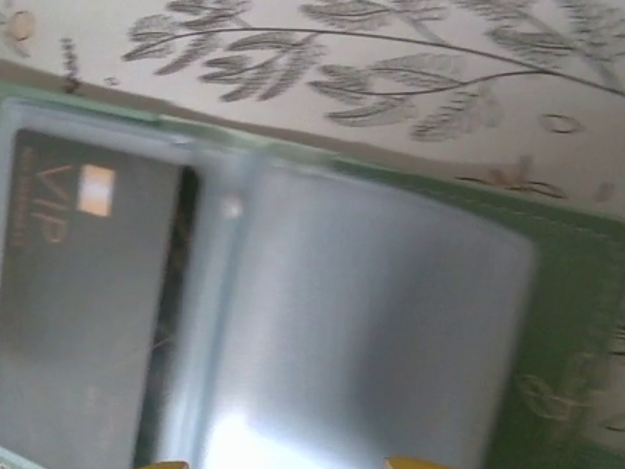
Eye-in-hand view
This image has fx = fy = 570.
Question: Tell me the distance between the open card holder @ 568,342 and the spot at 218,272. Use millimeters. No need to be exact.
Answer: 71

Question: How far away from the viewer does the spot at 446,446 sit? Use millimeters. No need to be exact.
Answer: 111

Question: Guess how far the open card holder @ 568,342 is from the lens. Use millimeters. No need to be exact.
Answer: 107

